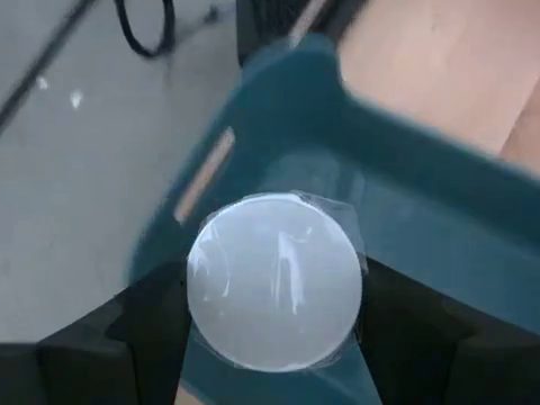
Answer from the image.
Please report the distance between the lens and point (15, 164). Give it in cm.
116 cm.

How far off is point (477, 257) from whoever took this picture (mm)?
198 mm.

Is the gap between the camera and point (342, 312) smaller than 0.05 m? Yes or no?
No.

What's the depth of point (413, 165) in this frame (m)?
0.19 m.

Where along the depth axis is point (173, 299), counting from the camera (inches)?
3 in.

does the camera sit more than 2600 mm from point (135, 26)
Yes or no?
No.

